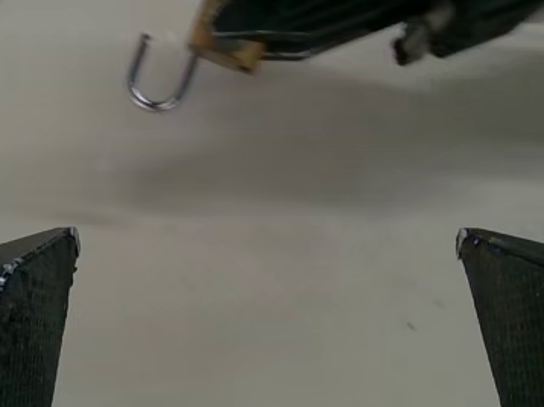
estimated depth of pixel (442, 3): 7.4 inches
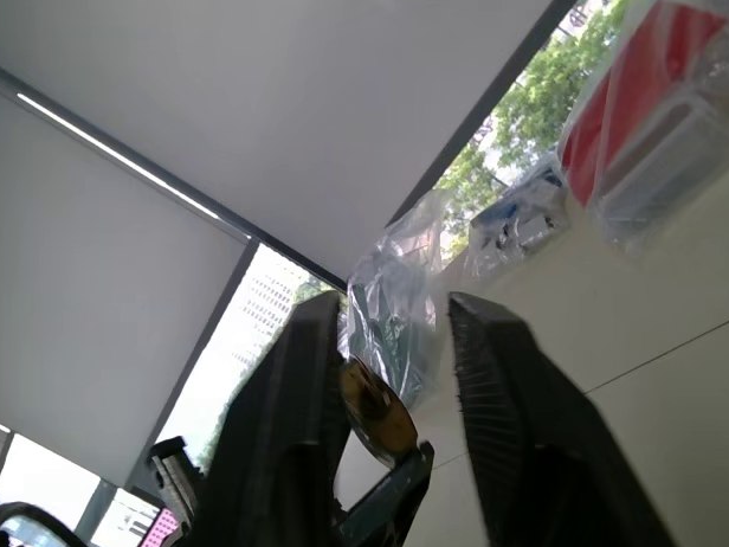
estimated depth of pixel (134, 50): 33.5 inches
